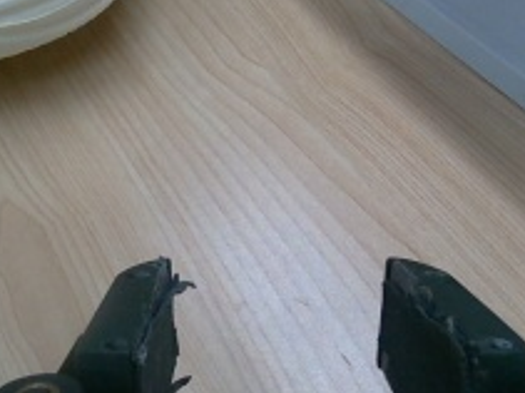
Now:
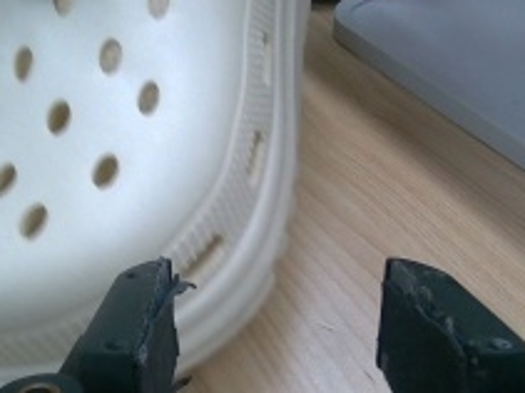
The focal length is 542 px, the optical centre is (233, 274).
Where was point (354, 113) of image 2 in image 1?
[353, 51]
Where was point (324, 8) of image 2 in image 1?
out of view
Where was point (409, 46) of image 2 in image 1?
out of view
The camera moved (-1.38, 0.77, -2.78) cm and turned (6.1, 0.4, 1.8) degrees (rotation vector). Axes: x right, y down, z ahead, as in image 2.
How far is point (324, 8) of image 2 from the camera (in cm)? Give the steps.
Same point in image 1: out of view, so can't triangulate
Depth by eye ≈ 34.6 cm
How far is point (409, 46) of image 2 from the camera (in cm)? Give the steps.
Same point in image 1: out of view, so can't triangulate
Depth by eye ≈ 30.3 cm
